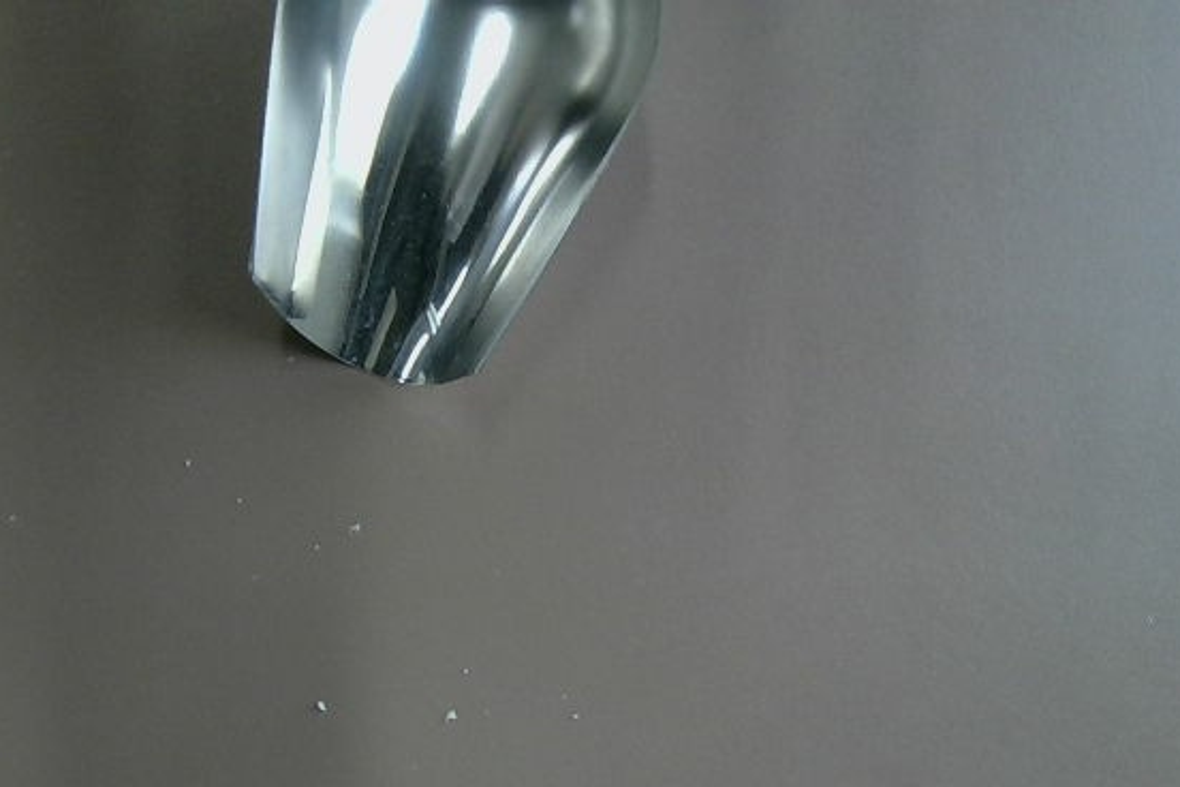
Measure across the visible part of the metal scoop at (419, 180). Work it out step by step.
Physical size ≈ 8.8 cm
Endpoints: (261, 165), (585, 196)
Apparent size = √((585 - 261)² + (196 - 165)²) = 325 px
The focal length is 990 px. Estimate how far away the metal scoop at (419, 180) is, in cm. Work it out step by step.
Distance = focal length × physical size / apparent size = 990 × 8.8 / 325 = 26.8 cm
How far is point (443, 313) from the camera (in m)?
0.280
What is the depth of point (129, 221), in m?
0.288
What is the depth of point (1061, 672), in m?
0.312
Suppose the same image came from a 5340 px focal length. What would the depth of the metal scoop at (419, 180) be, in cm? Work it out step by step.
Distance = focal length × physical size / apparent size = 5340 × 8.8 / 325 = 144.6 cm
